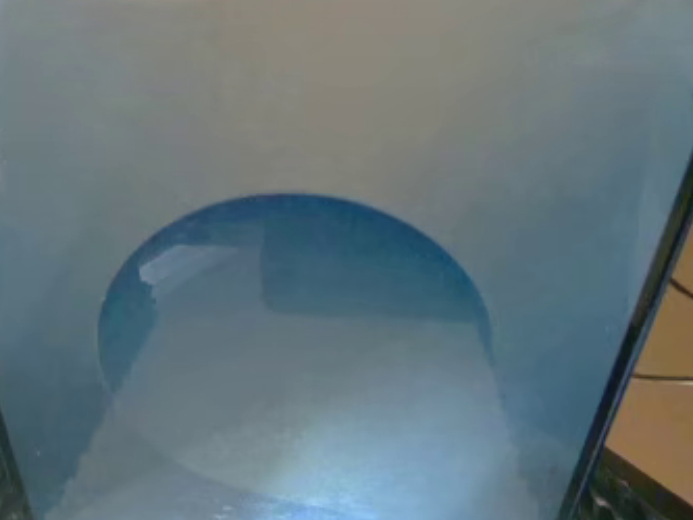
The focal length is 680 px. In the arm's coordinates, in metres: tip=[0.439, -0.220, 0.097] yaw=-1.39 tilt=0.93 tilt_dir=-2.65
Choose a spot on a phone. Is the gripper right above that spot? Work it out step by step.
Phone: at (313, 107)
Going straight down, the gripper lands at: (299, 475)
Error right in the image ≈ 0.015 m
Error up in the image ≈ 0.044 m
Image right, in the arm's axes = (cos(yaw), sin(yaw)) = (cos(-1.39), sin(-1.39)) = (0.180, -0.984)
Image up, in the arm's axes = (-sin(yaw), cos(yaw)) = (0.984, 0.180)
Move = error right * image right + error up * image up = 0.015 * (0.180, -0.984) + 0.044 * (0.984, 0.180) = (0.046, -0.007) m
New position = tip + move = (0.439, -0.220) + (0.046, -0.007) = (0.485, -0.227) m
Length of the move = sqrt(0.046^2 + (-0.007)^2) = 0.047 m
Lined up (within 0.02 m)? 0.047 >= 0.02, so no
